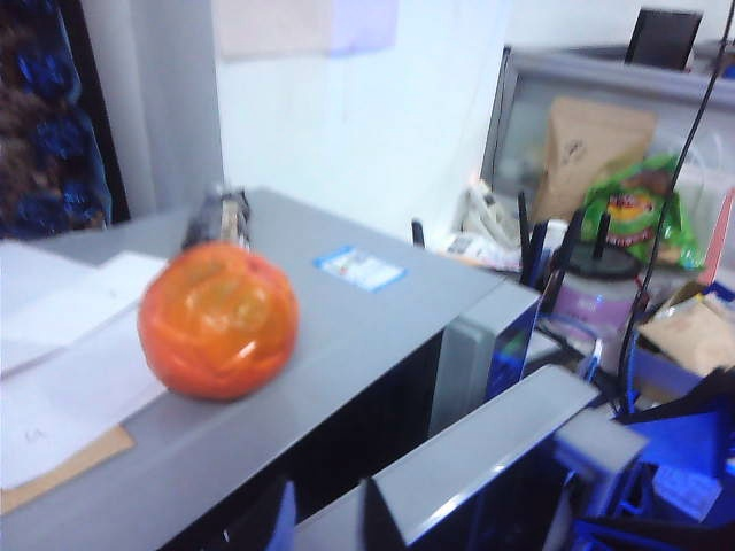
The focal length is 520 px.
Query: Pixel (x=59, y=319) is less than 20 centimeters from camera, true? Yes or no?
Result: No.
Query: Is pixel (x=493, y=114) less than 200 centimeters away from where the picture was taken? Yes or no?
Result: Yes.
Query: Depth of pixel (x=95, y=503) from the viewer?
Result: 20.9 centimeters.
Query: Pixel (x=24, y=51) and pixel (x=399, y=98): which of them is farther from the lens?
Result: Pixel (x=399, y=98).
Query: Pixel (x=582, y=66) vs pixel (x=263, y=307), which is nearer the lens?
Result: Pixel (x=263, y=307).
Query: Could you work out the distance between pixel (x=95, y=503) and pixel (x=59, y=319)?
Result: 14.3 centimeters.
